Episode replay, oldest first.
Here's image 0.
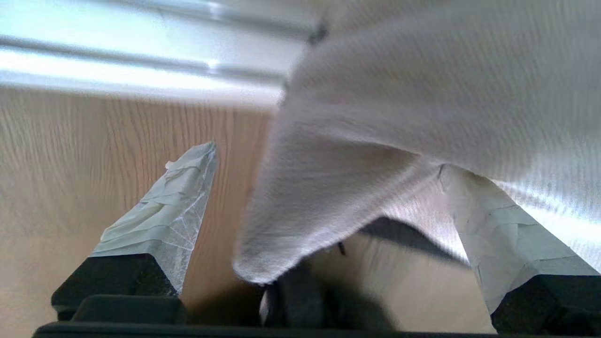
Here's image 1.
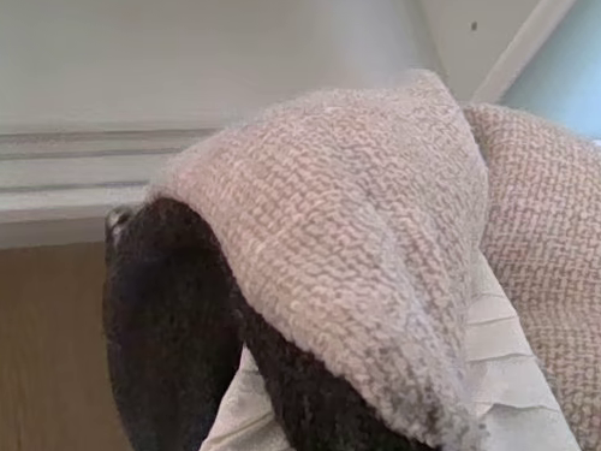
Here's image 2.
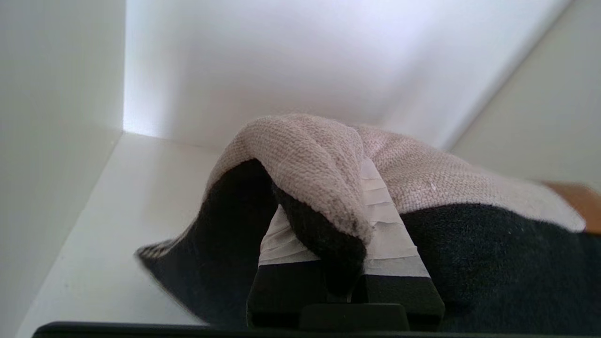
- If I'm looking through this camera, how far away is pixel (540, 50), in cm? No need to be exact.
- 56cm
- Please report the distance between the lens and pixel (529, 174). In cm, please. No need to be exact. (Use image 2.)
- 54cm
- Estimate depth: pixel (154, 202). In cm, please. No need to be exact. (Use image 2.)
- 51cm
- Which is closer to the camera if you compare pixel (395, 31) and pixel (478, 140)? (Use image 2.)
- pixel (395, 31)
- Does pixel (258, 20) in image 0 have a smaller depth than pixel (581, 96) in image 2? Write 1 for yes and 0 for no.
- 1
